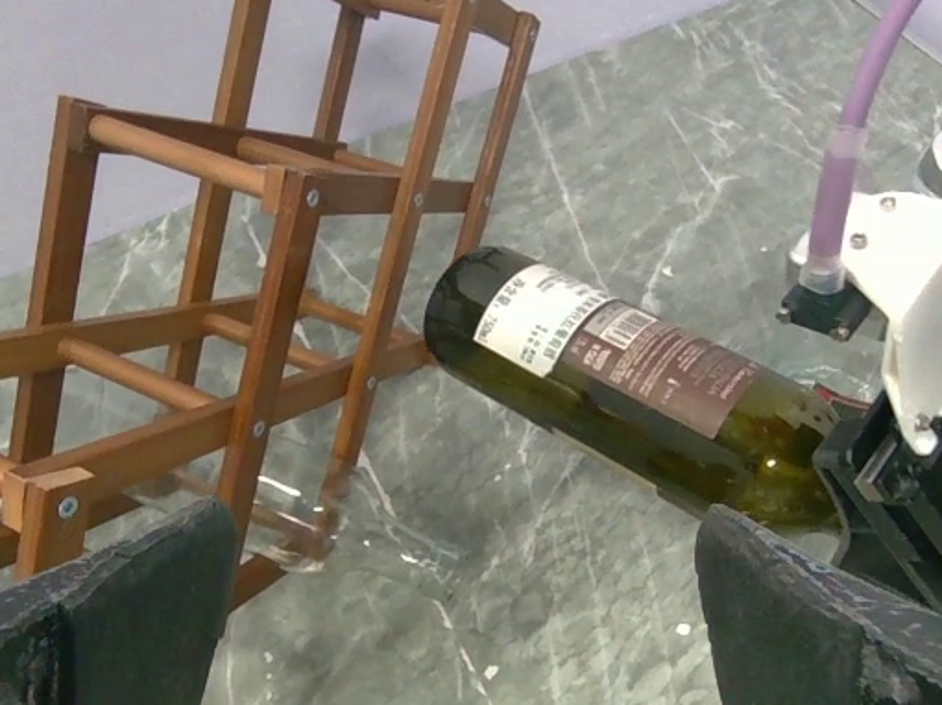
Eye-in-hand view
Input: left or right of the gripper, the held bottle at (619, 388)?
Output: right
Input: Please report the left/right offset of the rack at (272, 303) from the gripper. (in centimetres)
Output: left 9.0 centimeters
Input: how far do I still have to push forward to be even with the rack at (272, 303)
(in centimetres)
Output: 16.7 centimeters
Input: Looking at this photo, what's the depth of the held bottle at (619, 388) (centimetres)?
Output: 35.2 centimeters
